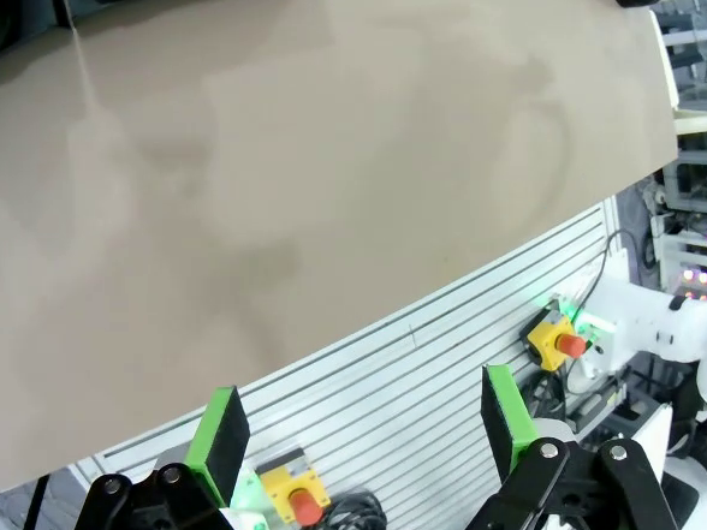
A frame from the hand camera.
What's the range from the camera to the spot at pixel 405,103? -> Depth: 16.2 inches.
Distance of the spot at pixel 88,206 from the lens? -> 12.3 inches from the camera.
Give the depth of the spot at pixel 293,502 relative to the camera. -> Close to 20.2 inches.
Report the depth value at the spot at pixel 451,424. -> I'd say 27.7 inches.
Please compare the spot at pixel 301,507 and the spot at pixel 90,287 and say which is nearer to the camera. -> The spot at pixel 90,287.
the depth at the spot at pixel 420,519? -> It's 28.5 inches away.
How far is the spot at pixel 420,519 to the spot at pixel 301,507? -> Looks like 13.5 inches.
